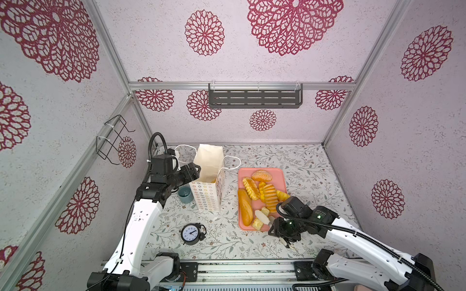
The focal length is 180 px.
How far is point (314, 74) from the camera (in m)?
0.920
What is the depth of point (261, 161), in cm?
115.4
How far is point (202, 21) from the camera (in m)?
0.750
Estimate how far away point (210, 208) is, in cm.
90.7
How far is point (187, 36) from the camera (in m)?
0.789
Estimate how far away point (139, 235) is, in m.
0.436
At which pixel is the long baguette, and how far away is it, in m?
(246, 204), 0.898 m
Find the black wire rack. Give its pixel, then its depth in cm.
(106, 147), 76.9 cm
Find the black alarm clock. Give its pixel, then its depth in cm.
(192, 234), 83.2 cm
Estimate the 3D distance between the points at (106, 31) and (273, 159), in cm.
103.8
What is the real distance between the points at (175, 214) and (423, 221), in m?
1.014
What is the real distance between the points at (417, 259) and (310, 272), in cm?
41.8
